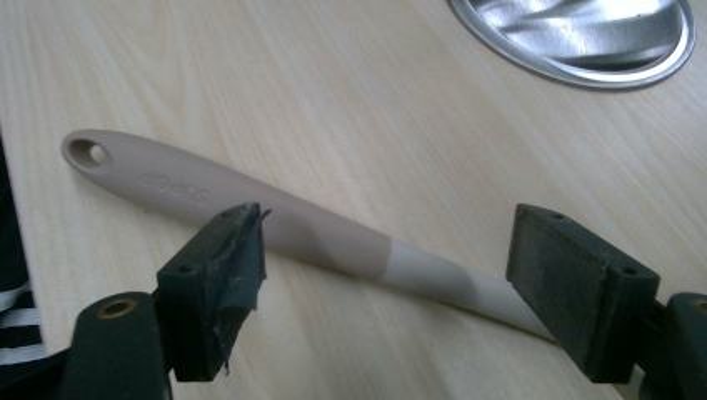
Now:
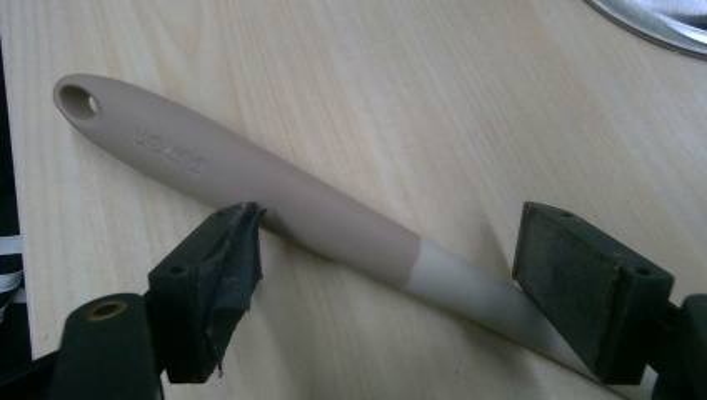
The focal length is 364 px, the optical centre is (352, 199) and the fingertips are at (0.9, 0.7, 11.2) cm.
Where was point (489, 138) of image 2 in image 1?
[434, 157]
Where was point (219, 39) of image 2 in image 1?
[201, 93]
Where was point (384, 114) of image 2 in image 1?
[348, 145]
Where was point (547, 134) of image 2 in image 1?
[477, 151]
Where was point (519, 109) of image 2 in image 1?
[453, 133]
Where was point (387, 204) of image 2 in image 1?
[359, 216]
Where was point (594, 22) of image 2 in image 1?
[501, 65]
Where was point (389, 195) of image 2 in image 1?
[359, 209]
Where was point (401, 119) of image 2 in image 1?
[362, 148]
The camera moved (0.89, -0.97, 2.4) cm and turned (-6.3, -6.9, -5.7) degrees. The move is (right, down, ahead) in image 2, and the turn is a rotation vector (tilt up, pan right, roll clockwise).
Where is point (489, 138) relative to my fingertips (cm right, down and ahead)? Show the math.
Match in image 1: (434, 157)
Lens distortion: small
With the camera's turn undone = (434, 157) rotated by (6.3, 6.9, 5.7) degrees = (490, 125)
Disparity in y = 125 − 138 = -13 px
Pixels from centre = 125 − 199 = -74 px
Depth = (focal length × move down − pixels from centre × move ahead) / disparity = (364 × (-0.97) − (-74) × 2.4) / (-13) = (-353.08 − (-177.6)) / (-13) = -175.48 / (-13) = 13.5 cm
Right of the camera = (x − centre x) × depth / focal length = (489 − 352) × 13.5 / 364 = 5.1 cm
Down from the camera = (y − centre y) × depth / focal length = (138 − 199) × 13.5 / 364 = -2.3 cm
Offset = (right, down, depth) − fingertips = (5.1, -2.3, 13.5) − (0.9, 0.7, 11.2) = (4.2, -3.0, 2.3) cm
Between the fingers? no
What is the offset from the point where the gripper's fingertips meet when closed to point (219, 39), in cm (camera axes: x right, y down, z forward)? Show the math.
Match in image 1: (201, 93)
Lens distortion: small
With the camera's turn undone = (201, 93) rotated by (6.3, 6.9, 5.7) degrees = (258, 41)
Disparity in x = 258 − 219 = 39 px
Pixels from centre = 258 − 352 = -94 px
Depth = (focal length × move right − pixels from centre × move ahead) / disparity = (364 × 0.89 − (-94) × 2.4) / 39 = (323.96 − (-225.6)) / 39 = 549.56 / 39 = 14.1 cm
Right of the camera = (x − centre x) × depth / focal length = (219 − 352) × 14.1 / 364 = -5.2 cm
Down from the camera = (y − centre y) × depth / focal length = (39 − 199) × 14.1 / 364 = -6.2 cm
Offset = (right, down, depth) − fingertips = (-5.2, -6.2, 14.1) − (0.9, 0.7, 11.2) = (-6.1, -6.9, 2.9) cm
Between the fingers? no
